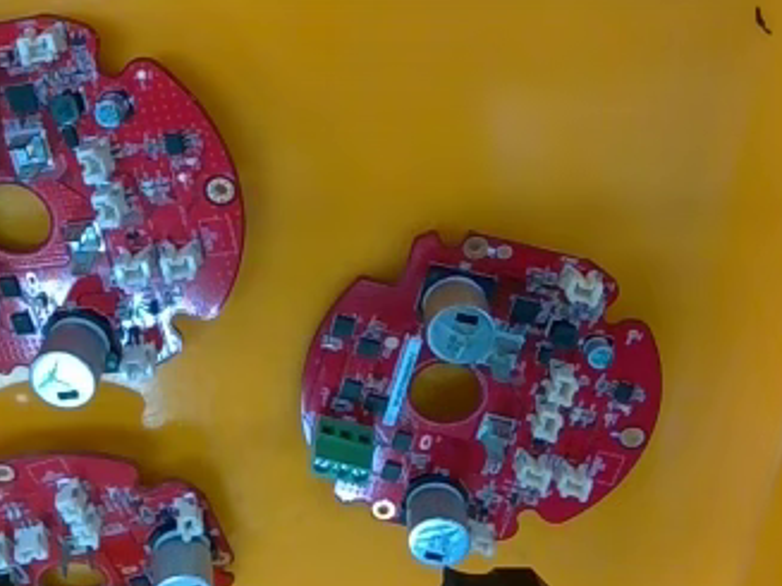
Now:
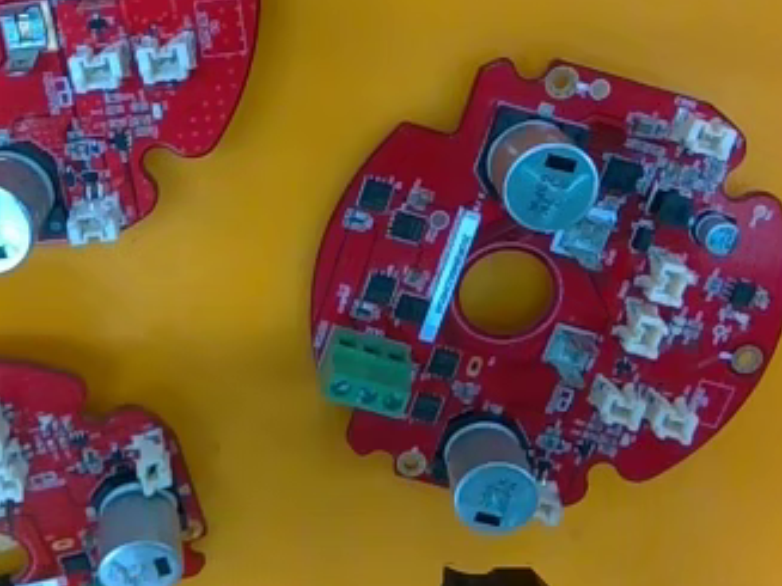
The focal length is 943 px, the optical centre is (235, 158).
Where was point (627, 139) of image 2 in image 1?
[527, 286]
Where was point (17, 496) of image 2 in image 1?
[94, 543]
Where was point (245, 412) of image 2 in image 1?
[258, 474]
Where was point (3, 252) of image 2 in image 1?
[76, 393]
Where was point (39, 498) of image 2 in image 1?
[111, 540]
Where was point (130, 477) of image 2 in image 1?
[174, 526]
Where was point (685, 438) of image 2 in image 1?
[582, 496]
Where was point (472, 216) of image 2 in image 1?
[415, 340]
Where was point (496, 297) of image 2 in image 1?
[439, 393]
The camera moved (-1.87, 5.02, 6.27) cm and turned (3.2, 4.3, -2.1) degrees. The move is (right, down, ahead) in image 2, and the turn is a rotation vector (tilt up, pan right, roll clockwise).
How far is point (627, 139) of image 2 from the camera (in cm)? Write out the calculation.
Match in image 1: (527, 286)
Lens distortion: small
Without the rotation = (527, 286) rotated by (-3.2, -4.3, 2.1) degrees = (448, 346)
Shift in y = 346 - 139 = 207 px
Pixels from centre = 346 - 158 = 188 px
Depth = (focal length * move down - pixels from centre * move ahead) / shift = (943 * 5.02 - 188 * 6.27) / 207 = (4733.86 - 1178.76) / 207 = 3555.1 / 207 = 17.2 cm
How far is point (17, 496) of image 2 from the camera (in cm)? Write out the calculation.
Match in image 1: (94, 543)
Lens distortion: small
Without the rotation = (94, 543) rotated by (-3.2, -4.3, 2.1) degrees = (1, 605)
Shift in y = 605 - 496 = 109 px
Pixels from centre = 605 - 158 = 447 px
Depth = (focal length * move down - pixels from centre * move ahead) / shift = (943 * 5.02 - 447 * 6.27) / 109 = (4733.86 - 2802.69) / 109 = 1931.17 / 109 = 17.7 cm
